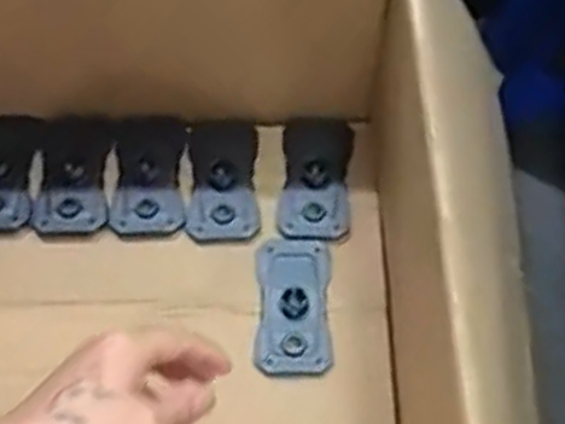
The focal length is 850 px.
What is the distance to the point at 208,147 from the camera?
2.416 ft

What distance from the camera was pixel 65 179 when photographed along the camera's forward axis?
71.4 centimetres

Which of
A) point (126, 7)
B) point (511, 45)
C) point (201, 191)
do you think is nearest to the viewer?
point (126, 7)

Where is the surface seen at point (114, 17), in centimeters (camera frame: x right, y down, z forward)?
(-12.9, -14.9, 65.9)

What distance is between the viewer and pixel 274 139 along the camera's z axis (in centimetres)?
74.3

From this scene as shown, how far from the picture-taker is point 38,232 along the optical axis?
27.71 inches

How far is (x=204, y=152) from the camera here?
28.93 inches

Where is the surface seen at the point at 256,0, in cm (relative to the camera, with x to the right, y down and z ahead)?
(-1.9, -15.3, 62.0)

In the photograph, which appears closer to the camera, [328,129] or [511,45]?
[328,129]

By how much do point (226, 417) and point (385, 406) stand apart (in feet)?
0.405

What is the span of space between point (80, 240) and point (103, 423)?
309 millimetres

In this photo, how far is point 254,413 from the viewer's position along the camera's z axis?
648mm

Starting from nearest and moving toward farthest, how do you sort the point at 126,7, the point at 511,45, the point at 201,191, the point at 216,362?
the point at 216,362 → the point at 126,7 → the point at 201,191 → the point at 511,45

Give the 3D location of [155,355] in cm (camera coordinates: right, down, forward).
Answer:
(-6.9, 7.8, 46.1)

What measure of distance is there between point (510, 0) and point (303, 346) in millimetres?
477

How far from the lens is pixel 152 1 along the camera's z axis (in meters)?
0.636

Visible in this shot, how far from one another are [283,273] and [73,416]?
0.975 feet

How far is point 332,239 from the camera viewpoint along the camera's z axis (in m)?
0.703

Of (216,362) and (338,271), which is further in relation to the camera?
(338,271)

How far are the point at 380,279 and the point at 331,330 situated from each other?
2.33 inches

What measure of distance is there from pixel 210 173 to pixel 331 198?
0.103m

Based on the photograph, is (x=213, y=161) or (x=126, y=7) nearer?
(x=126, y=7)

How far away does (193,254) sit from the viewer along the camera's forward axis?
0.697 m
